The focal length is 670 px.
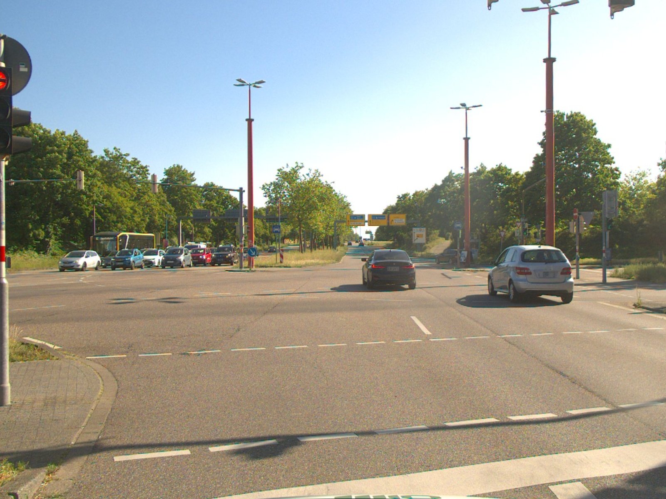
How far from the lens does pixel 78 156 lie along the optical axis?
65.6 meters

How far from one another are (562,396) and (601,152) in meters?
63.6

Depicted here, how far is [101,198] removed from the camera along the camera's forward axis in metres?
69.7

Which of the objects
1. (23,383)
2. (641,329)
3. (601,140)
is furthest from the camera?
(601,140)

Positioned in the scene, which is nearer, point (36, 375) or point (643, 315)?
point (36, 375)

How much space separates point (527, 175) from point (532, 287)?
51706 millimetres

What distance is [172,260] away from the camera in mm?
50638

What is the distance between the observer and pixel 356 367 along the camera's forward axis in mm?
8917

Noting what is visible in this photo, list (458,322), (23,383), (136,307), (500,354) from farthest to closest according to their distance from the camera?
(136,307), (458,322), (500,354), (23,383)

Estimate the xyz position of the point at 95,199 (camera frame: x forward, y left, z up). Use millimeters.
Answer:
(66078, 23098, 4600)

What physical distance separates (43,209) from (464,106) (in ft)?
133

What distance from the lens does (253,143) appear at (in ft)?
158

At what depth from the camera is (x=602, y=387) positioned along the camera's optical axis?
7.60 metres

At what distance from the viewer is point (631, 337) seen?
11.9 m

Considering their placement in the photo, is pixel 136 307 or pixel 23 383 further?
pixel 136 307

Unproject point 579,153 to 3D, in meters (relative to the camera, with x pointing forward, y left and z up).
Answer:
(67.97, -25.21, 9.35)

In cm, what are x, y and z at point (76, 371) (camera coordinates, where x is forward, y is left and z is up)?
(878, 330, -150)

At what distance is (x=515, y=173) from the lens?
71547mm

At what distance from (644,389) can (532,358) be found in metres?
2.29

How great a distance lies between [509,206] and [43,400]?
70.0 metres

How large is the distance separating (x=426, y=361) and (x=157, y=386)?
147 inches

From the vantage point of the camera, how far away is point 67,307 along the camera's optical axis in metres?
17.5

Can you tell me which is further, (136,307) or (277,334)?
(136,307)
